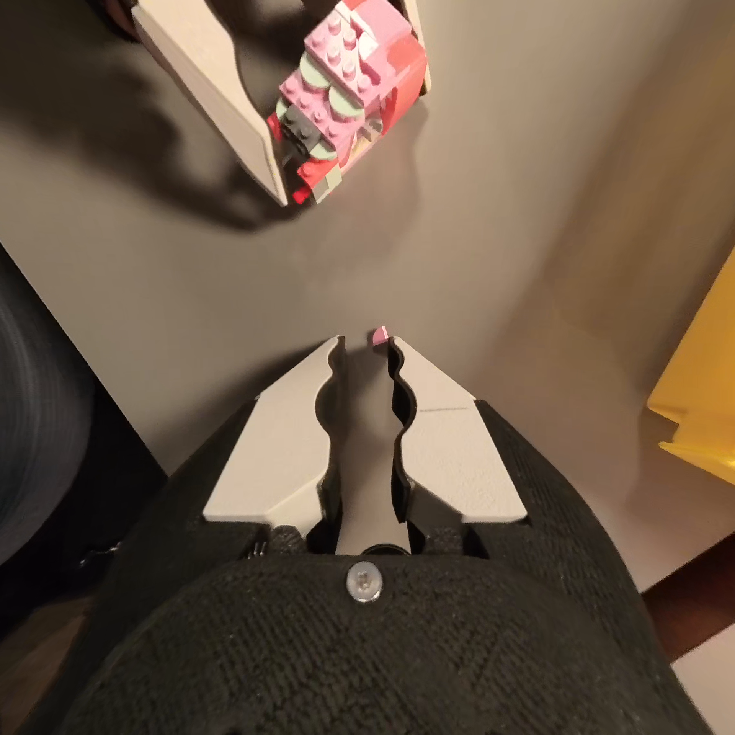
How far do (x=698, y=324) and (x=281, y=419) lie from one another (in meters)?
0.186

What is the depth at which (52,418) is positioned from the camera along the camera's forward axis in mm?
226

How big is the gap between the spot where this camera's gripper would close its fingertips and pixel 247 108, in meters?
0.099

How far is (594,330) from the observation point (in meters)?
0.152

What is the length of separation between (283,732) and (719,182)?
24.8cm

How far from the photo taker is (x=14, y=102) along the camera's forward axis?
163 mm

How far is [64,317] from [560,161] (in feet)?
0.876

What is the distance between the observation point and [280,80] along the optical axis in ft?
0.515

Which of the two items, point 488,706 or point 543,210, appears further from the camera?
point 543,210

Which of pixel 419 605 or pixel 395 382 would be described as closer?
pixel 419 605

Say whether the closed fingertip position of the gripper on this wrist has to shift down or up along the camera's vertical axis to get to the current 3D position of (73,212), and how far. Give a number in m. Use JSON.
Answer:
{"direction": "up", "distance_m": 0.069}

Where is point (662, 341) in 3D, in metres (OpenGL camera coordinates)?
(0.144, 0.013, -0.150)

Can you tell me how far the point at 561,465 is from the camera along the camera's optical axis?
154 mm

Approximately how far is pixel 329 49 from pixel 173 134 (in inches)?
3.91

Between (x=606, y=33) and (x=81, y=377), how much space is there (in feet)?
1.312

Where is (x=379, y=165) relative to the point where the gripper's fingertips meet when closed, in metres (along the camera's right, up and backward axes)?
(0.006, 0.089, -0.002)

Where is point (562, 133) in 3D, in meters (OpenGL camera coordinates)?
(0.096, 0.115, -0.151)

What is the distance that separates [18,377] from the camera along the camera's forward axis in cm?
20.5

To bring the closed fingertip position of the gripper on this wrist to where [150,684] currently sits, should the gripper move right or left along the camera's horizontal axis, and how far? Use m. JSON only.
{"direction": "left", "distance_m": 0.028}

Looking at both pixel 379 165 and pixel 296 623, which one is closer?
pixel 296 623

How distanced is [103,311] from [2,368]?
102 mm

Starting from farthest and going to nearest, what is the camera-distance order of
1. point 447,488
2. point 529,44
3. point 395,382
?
point 529,44 > point 395,382 > point 447,488

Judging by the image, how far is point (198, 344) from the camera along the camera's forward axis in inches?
6.36

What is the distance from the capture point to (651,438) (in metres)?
0.151

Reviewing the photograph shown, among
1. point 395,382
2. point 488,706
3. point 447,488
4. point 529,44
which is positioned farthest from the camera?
point 529,44

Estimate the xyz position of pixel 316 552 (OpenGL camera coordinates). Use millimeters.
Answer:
(-26, -94, -157)

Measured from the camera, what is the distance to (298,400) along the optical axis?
0.095m
